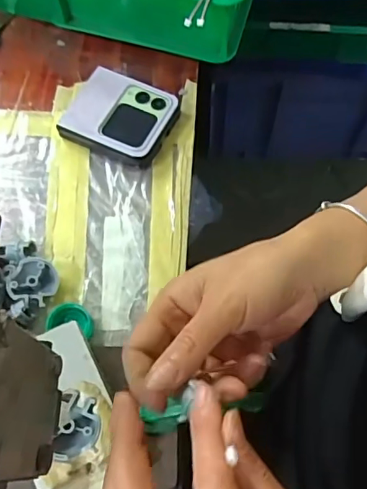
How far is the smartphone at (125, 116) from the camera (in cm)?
43.9
